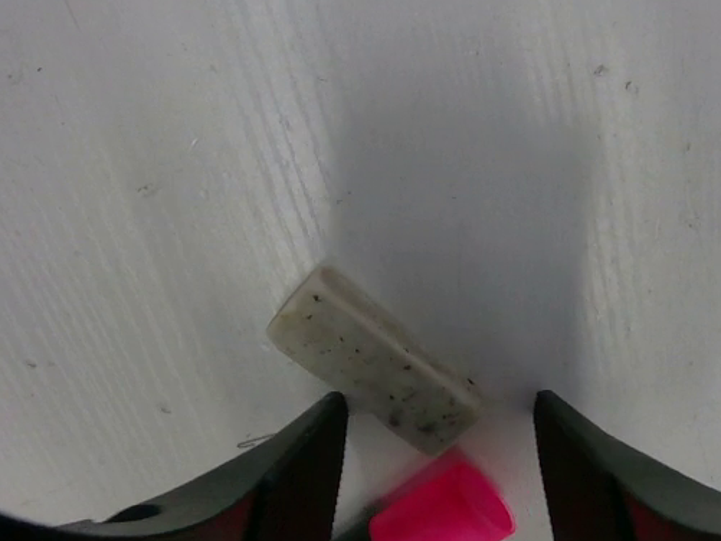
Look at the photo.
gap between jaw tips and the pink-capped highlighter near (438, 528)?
3.8 cm
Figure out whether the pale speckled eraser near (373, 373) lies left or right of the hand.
Left
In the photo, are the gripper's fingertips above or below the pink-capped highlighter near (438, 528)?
Above
